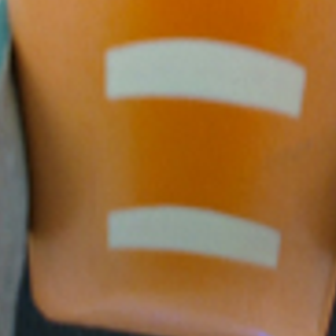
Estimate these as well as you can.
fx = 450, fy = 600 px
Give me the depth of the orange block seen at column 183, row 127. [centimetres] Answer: 8 cm.
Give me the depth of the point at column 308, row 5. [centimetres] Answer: 7 cm.
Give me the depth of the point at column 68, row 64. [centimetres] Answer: 7 cm.
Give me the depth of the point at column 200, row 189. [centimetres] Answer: 8 cm.
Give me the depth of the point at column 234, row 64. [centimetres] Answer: 7 cm.
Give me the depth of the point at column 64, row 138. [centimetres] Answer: 8 cm.
